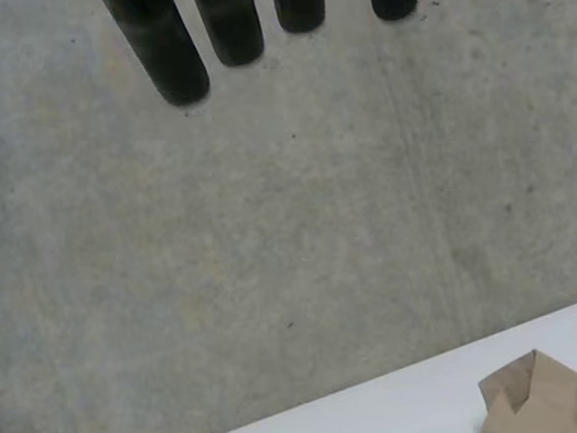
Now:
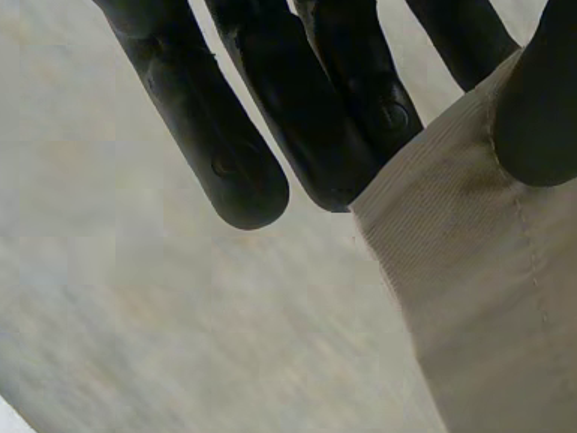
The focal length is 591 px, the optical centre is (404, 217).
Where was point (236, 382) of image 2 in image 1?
[106, 241]
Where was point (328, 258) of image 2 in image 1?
[248, 160]
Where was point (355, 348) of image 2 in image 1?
[239, 257]
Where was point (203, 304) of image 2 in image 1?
[105, 151]
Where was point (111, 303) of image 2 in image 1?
[14, 111]
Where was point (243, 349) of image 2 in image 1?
[127, 212]
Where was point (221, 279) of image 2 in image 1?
[133, 134]
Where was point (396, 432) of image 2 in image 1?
[245, 355]
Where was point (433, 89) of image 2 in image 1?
[418, 43]
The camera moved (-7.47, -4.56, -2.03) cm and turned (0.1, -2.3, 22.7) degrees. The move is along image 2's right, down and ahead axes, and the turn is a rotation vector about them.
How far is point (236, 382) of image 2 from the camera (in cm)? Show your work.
In image 1: (106, 241)
Lens distortion: small
Without the rotation = (106, 241) rotated by (-0.1, 2.3, -22.7) degrees = (166, 348)
Shift in x = 166 − 236 = -70 px
Pixels from centre = 166 − 404 = -238 px
Depth = (focal length × move right − pixels from centre × move ahead) ÷ shift = (591 × (-7.47) − (-238) × (-2.03)) ÷ (-70) = (-4414.77 − 483.14) ÷ (-70) = -4897.91 ÷ (-70) = 70.0 cm
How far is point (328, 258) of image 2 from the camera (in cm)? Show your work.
In image 1: (248, 160)
Lens distortion: small
Without the rotation = (248, 160) rotated by (-0.1, 2.3, -22.7) degrees = (263, 221)
Shift in x = 263 − 328 = -65 px
Pixels from centre = 263 − 404 = -141 px
Depth = (focal length × move right − pixels from centre × move ahead) ÷ shift = (591 × (-7.47) − (-141) × (-2.03)) ÷ (-65) = (-4414.77 − 286.23) ÷ (-65) = -4701 ÷ (-65) = 72.3 cm
